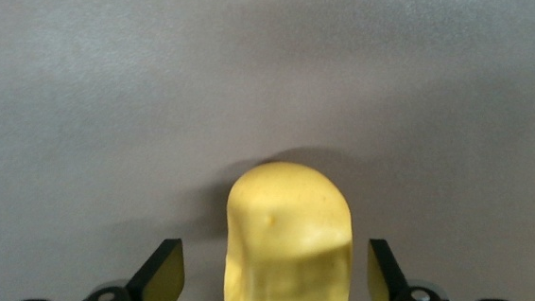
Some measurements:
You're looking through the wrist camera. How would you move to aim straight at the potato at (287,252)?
right: 0.006 m, up: 0.019 m

